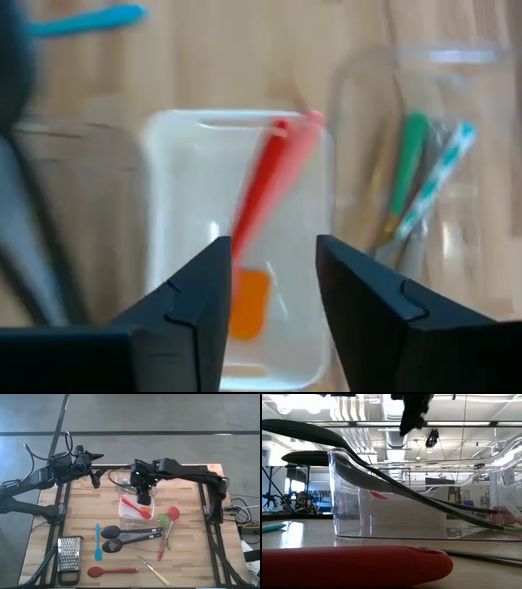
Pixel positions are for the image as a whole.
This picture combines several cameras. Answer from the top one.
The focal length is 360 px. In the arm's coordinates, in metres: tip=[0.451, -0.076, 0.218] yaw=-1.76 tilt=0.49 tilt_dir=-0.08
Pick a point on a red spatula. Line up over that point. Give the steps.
Red spatula: pixel (265, 186)
Going straight down, the gripper lands at: (273, 243)
Offset right in the image ≈ -0.006 m
Offset up in the image ≈ 0.044 m
Image right, in the arm's axes = (cos(yaw), sin(yaw)) = (cos(-1.76), sin(-1.76)) = (-0.188, -0.982)
Image up, in the arm's axes = (-sin(yaw), cos(yaw)) = (0.982, -0.188)
Move = offset right × image right + offset up × image up = -0.006 × (-0.188, -0.982) + 0.044 × (0.982, -0.188) = (0.044, -0.002) m
Goal = tip + move = (0.451, -0.076) + (0.044, -0.002) = (0.495, -0.078) m
Length of the move = √(0.044² + (-0.002)²) = 0.044 m
Lined up before moving (within 0.02 m)? 0.044 ≥ 0.02, so no
